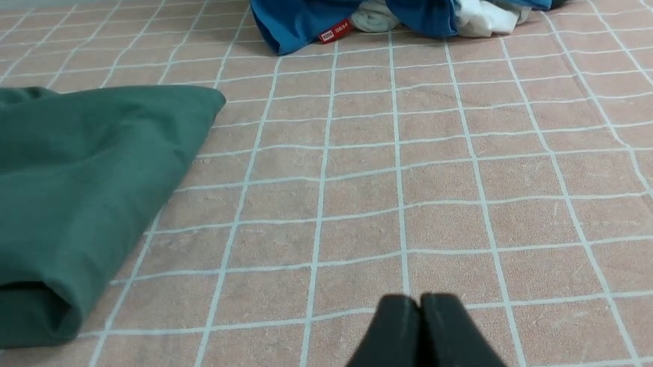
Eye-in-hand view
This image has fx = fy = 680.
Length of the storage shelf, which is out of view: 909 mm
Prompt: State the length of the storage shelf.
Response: The storage shelf is 909 mm long.

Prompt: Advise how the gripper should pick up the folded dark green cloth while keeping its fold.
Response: Grip it gently through all the layers at the folded edge and lift slowly so that it doesn't unfold.

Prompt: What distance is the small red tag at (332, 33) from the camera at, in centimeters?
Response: Its depth is about 60.7 cm.

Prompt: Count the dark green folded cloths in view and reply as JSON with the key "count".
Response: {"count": 1}

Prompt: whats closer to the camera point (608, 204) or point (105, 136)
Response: It looks like point (608, 204) is nearer.

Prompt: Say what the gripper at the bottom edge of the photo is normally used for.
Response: Grasping and holding objects

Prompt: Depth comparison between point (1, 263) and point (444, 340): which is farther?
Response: Point (1, 263) is further.

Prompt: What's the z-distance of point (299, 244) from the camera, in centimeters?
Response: I'd estimate 37.5 cm.

